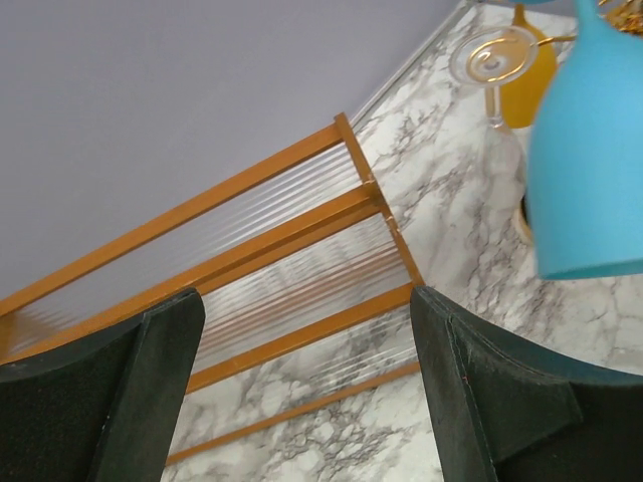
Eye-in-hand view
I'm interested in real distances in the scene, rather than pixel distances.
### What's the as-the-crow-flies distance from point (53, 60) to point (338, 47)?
roughly 0.445 m

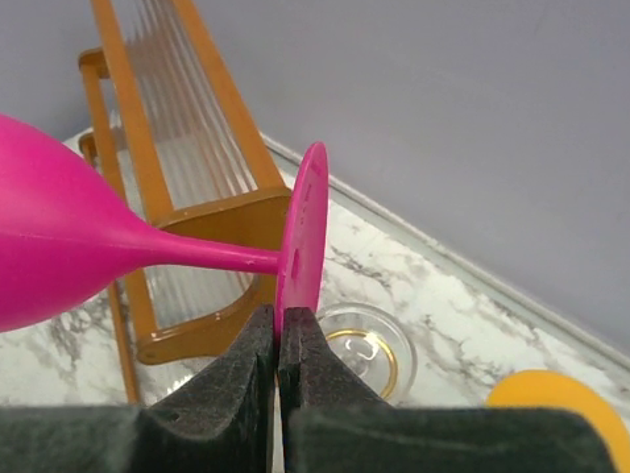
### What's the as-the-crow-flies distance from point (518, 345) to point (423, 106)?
roughly 0.317 m

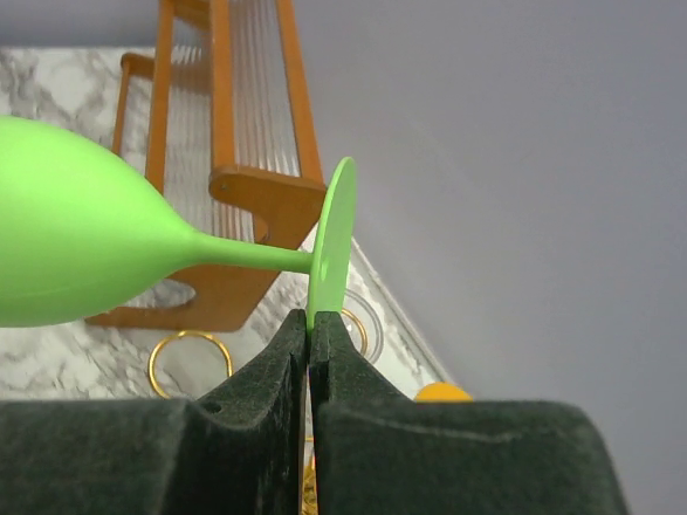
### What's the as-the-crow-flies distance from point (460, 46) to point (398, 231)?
roughly 0.293 m

